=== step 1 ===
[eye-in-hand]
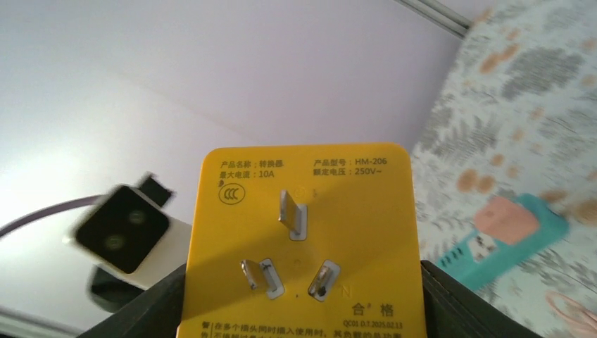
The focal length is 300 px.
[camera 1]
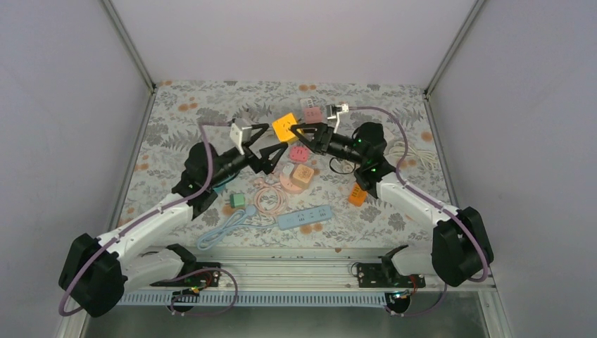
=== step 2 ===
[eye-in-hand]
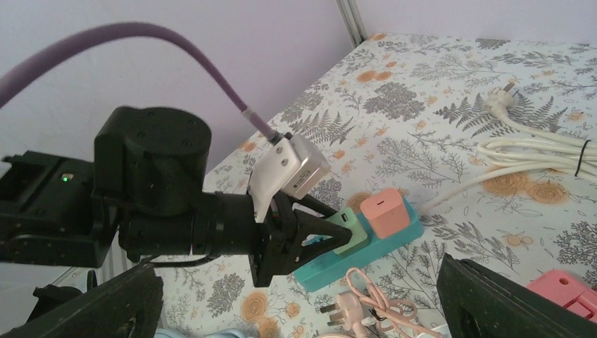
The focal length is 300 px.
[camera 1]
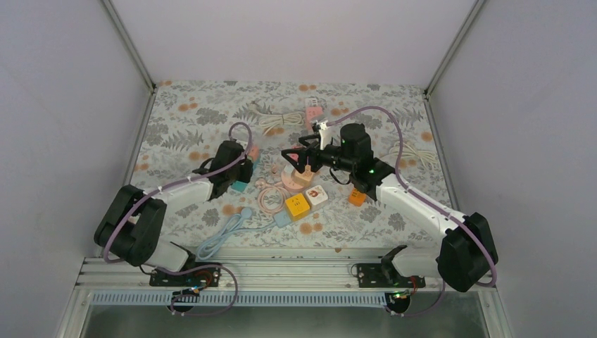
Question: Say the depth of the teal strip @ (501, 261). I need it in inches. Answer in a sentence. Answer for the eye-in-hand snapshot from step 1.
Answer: That's 13.9 inches.

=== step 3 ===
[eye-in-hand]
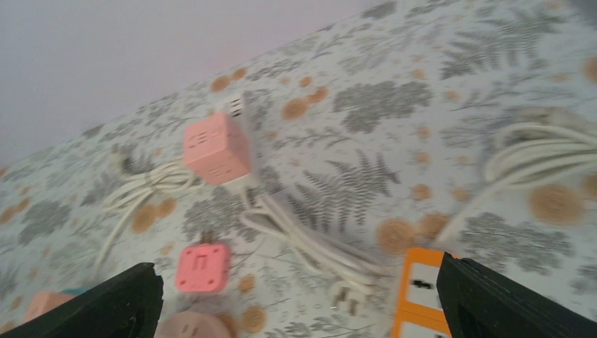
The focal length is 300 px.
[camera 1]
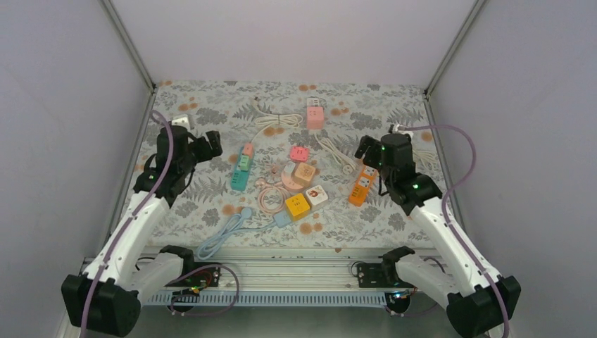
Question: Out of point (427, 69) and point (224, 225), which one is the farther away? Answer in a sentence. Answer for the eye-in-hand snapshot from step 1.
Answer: Point (427, 69) is the farther one.

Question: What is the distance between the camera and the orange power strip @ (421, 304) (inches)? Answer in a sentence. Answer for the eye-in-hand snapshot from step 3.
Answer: I'd say 9.8 inches.

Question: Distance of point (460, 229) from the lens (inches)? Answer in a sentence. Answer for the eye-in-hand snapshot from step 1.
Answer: The camera is 17.9 inches from point (460, 229).

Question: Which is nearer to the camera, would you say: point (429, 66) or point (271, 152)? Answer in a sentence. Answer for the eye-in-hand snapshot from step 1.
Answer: That would be point (271, 152).

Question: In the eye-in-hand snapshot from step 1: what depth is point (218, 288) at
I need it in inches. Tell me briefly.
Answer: Maybe 3.1 inches.

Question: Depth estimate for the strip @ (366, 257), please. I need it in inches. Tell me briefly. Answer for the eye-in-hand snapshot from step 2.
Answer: Looks like 13.6 inches.

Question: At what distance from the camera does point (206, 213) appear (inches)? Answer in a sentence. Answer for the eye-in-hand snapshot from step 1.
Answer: Its depth is about 3.5 inches.

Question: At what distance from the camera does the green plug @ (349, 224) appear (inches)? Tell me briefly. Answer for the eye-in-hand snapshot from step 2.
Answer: Estimated at 12.4 inches.

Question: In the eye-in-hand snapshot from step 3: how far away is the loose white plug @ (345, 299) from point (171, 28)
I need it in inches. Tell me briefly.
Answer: Roughly 18.8 inches in a straight line.

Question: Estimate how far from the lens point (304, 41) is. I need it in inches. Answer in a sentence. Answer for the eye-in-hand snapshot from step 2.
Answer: The depth is 28.6 inches.

